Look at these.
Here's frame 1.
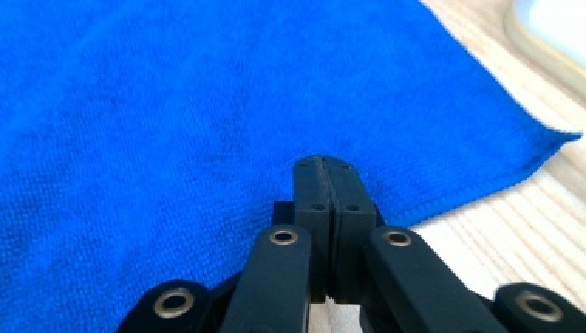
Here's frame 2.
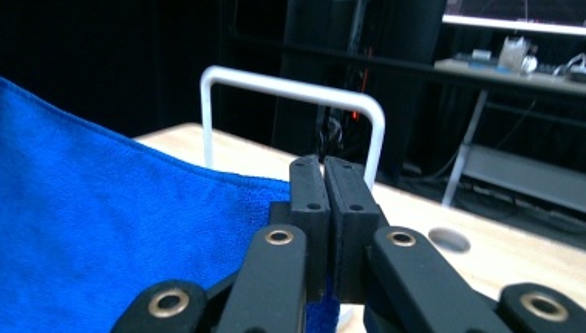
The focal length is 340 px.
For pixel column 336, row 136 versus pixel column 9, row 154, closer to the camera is pixel column 9, row 154.
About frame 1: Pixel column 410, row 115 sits 15 centimetres from the camera.
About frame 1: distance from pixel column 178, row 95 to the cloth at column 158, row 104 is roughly 1 centimetre
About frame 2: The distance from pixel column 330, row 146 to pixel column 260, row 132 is 44 centimetres.
